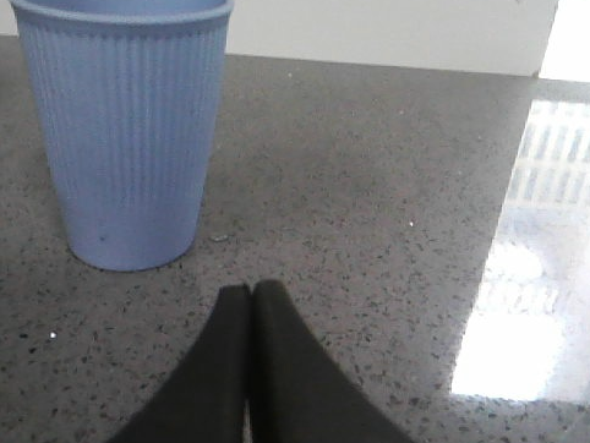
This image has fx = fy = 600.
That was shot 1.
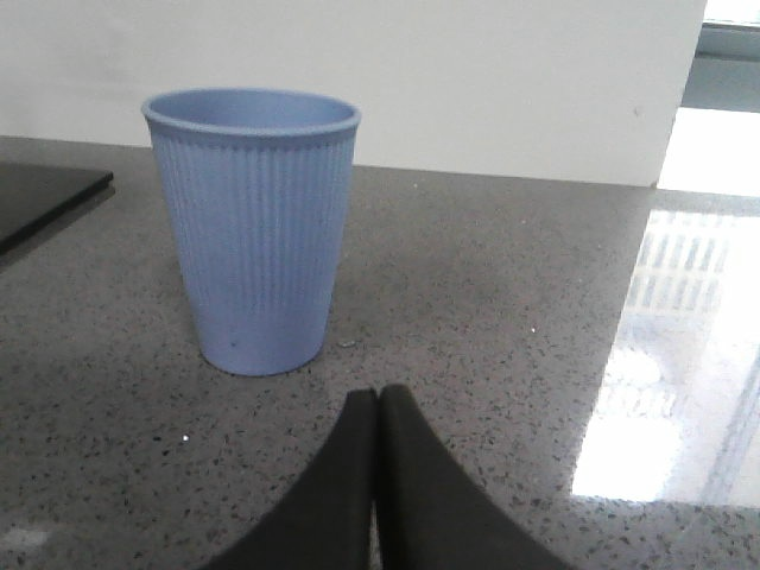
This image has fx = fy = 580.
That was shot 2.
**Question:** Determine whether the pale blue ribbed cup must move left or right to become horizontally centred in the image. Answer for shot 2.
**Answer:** right

